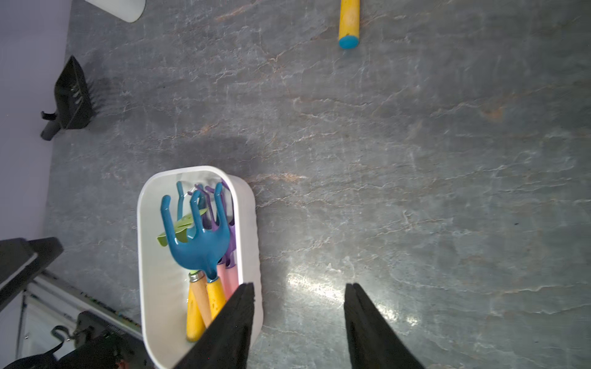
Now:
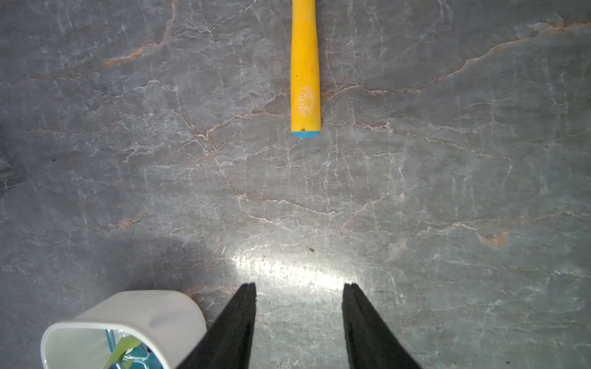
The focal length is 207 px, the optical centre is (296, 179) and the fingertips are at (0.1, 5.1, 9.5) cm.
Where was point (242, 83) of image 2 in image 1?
[305, 22]
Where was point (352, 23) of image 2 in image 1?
out of view
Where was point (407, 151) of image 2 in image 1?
[420, 54]
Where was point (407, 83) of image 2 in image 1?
[420, 9]
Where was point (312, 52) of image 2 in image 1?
out of view
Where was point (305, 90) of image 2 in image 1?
[350, 9]
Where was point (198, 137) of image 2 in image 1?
[270, 60]
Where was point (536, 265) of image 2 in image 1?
[529, 132]
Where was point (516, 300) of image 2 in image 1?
[516, 163]
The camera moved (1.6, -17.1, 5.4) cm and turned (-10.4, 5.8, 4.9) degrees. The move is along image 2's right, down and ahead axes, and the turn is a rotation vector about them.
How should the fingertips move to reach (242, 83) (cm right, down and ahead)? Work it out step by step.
Match in image 1: (305, 22)
Lens distortion: small, but non-square pixels can throw off triangulation
Estimated depth: about 19.3 cm
Right of the camera: about -5.1 cm
Down from the camera: about -8.3 cm
From the fingertips = (right, down, depth) - fingertips = (-5.1, -8.3, 19.3) - (0.1, 5.1, 9.5) = (-5.2, -13.4, 9.8) cm
Between the fingers? no
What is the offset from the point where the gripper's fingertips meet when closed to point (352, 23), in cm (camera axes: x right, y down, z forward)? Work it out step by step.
Match in image 1: out of view, so can't triangulate
Estimated depth: about 16.7 cm
Right of the camera: about 4.5 cm
Down from the camera: about -11.7 cm
From the fingertips = (right, down, depth) - fingertips = (4.5, -11.7, 16.7) - (0.1, 5.1, 9.5) = (4.4, -16.8, 7.2) cm
Between the fingers? no
